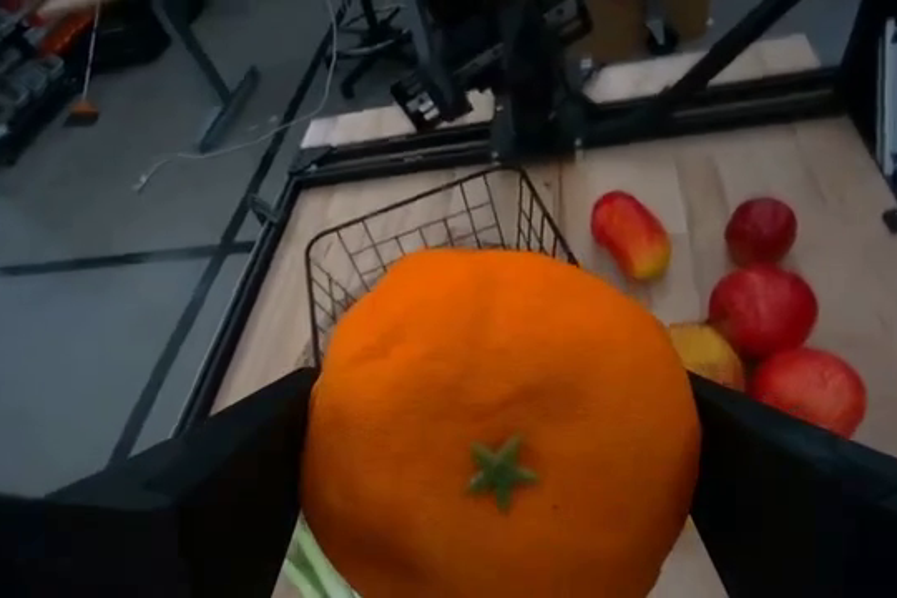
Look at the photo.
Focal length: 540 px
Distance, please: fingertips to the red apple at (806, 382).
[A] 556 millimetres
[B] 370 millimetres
[B]
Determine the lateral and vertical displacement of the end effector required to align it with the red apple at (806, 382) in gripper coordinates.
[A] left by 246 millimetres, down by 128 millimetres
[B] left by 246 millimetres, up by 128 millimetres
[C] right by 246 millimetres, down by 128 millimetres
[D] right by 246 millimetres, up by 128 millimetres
[C]
